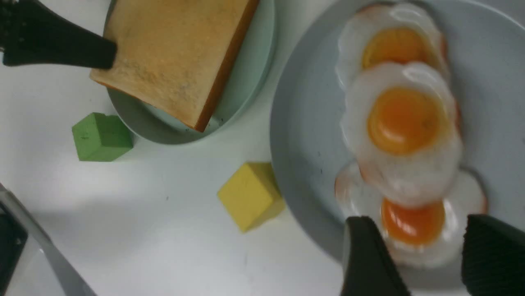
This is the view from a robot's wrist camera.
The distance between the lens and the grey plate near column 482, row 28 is 0.234 m.
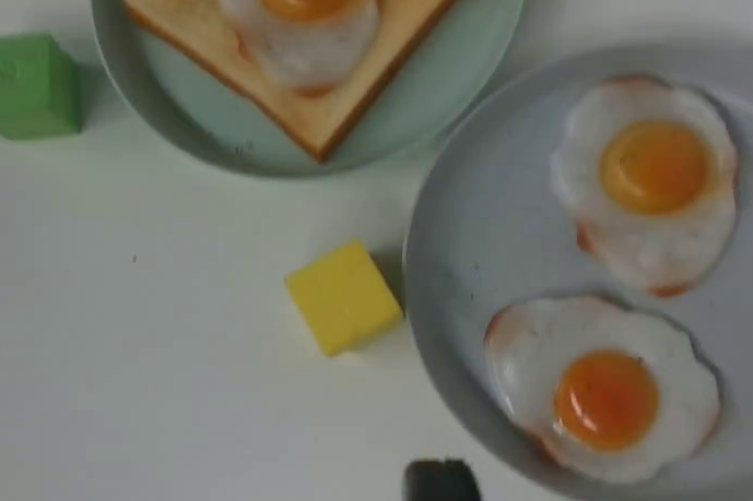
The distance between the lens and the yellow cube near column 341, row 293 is 0.389 m.
